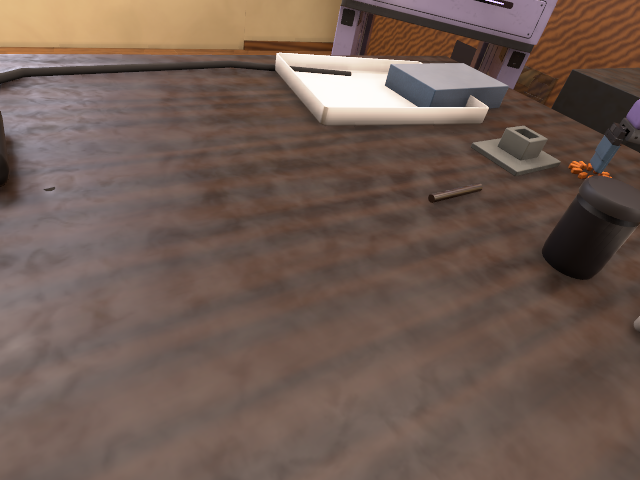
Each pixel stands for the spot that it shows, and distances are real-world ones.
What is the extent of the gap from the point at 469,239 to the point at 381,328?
0.670 feet

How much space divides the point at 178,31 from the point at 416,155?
2914mm

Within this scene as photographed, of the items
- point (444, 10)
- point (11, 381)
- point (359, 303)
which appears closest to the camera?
point (11, 381)

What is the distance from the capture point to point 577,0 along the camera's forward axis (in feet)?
6.093

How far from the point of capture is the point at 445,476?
0.290 m

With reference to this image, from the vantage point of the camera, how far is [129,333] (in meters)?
0.332

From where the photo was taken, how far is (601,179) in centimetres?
46.9

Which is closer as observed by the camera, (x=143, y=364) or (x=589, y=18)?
(x=143, y=364)

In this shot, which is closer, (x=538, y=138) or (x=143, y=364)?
(x=143, y=364)

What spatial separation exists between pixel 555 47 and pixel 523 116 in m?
1.400

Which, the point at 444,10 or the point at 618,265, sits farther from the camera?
the point at 444,10

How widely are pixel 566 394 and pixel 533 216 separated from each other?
0.296m

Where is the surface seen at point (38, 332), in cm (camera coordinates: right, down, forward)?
(-21.5, 7.1, 31.9)

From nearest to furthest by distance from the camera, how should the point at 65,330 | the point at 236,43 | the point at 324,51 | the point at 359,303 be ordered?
the point at 65,330 → the point at 359,303 → the point at 236,43 → the point at 324,51

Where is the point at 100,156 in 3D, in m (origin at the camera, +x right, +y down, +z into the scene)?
(-0.270, -0.103, 0.514)

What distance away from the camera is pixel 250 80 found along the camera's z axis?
797 mm

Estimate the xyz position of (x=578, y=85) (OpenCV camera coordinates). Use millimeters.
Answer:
(627, -375, 1011)

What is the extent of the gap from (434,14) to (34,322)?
47.83 inches

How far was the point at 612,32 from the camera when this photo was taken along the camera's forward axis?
1774 mm

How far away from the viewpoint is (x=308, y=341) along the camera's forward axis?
0.357 meters

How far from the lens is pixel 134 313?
34.7 centimetres

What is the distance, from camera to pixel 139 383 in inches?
11.89

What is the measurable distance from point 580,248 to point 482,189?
0.601 ft
